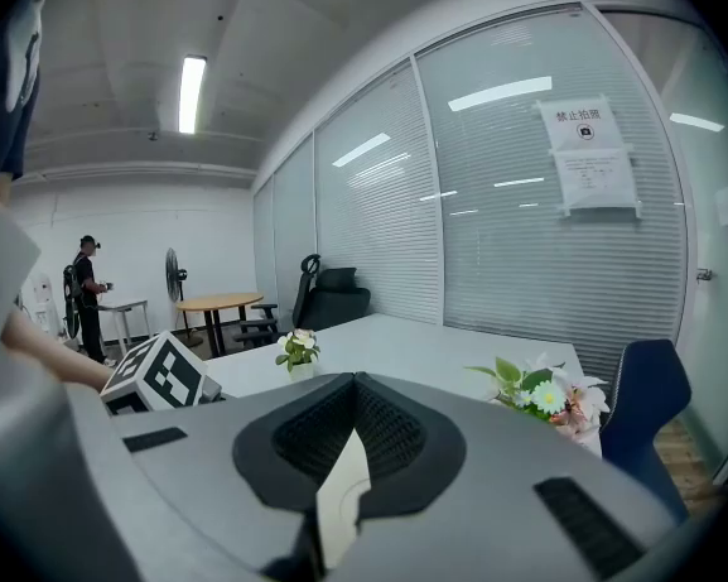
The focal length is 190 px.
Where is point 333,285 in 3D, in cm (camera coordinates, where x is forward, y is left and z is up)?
(126.6, 20.3, 3.3)

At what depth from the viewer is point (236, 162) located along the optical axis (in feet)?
8.299

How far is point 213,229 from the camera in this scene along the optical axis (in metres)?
2.638

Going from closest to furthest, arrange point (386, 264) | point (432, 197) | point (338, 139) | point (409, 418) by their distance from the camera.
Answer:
point (409, 418) < point (432, 197) < point (386, 264) < point (338, 139)

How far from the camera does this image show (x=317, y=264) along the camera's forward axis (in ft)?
4.950

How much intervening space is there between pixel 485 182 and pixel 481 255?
32.3 cm

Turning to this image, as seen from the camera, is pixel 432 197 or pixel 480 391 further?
pixel 432 197

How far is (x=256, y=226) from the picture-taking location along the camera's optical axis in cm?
289.5

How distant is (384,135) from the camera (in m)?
0.968

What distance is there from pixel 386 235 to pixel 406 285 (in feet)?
1.033

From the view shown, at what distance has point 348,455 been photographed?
262mm

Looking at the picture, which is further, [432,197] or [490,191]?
[432,197]

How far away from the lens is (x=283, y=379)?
0.502 m

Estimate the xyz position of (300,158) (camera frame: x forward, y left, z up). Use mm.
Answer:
(1654, 644, 1371)

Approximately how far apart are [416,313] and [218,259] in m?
3.350

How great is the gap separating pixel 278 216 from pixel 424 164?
6.383 ft

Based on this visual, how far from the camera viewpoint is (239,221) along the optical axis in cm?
290.6

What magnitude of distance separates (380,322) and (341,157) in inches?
48.51

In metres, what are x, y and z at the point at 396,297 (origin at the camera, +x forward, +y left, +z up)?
(1.071, -0.186, -0.036)

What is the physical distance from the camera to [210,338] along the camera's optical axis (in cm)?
160.3

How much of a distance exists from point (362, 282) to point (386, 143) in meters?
0.890

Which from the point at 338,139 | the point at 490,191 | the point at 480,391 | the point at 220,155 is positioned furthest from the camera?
the point at 220,155

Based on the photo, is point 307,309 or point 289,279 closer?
point 307,309
